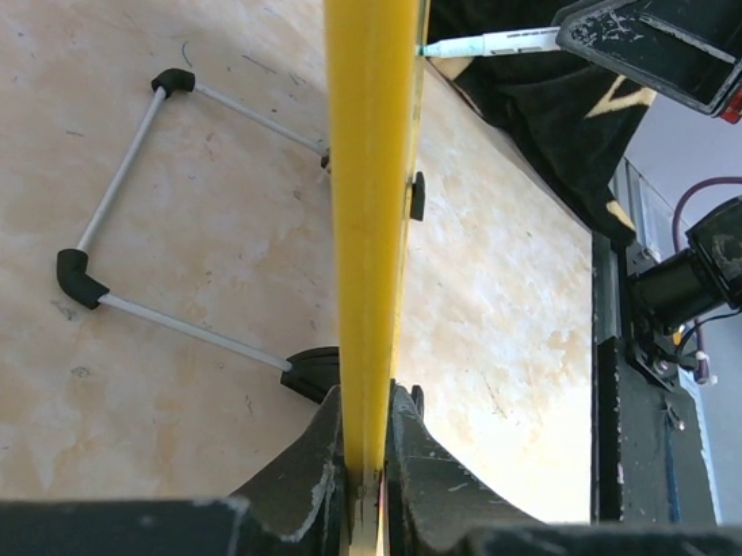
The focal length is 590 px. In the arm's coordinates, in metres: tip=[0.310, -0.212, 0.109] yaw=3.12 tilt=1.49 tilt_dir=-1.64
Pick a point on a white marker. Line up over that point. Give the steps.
White marker: at (526, 41)
Where the gripper would land: (216, 506)
Offset right in the image ≈ 0.072 m
Offset up in the image ≈ 0.199 m
Image right, in the arm's axes = (cos(yaw), sin(yaw)) = (cos(3.12), sin(3.12)) = (-1.000, 0.022)
Image up, in the arm's axes = (-sin(yaw), cos(yaw)) = (-0.022, -1.000)
Move = offset right × image right + offset up × image up = 0.072 × (-1.000, 0.022) + 0.199 × (-0.022, -1.000) = (-0.076, -0.197) m
Goal = tip + move = (0.310, -0.212) + (-0.076, -0.197) = (0.234, -0.409) m
Distance to move = √((-0.076)² + (-0.197)²) = 0.211 m
Lined up to begin with (within 0.02 m)? 0.211 ≥ 0.02, so no
